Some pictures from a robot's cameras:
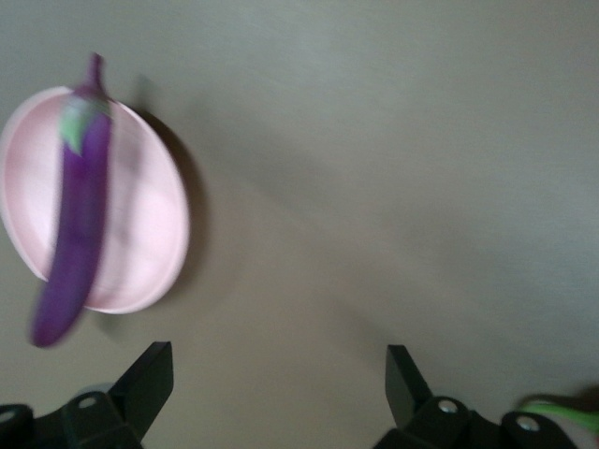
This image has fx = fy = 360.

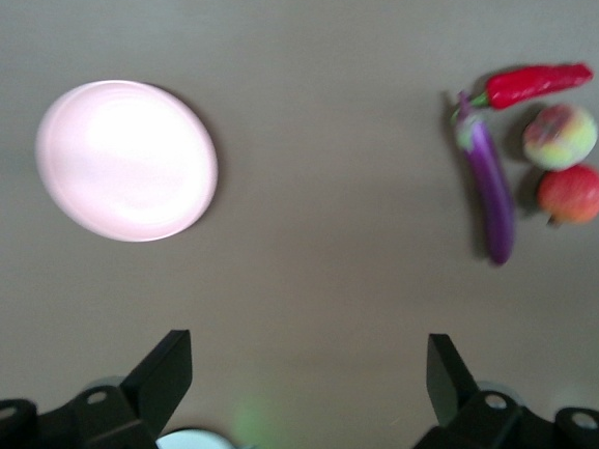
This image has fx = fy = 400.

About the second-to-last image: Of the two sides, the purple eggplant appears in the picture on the left.
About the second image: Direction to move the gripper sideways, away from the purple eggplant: left.
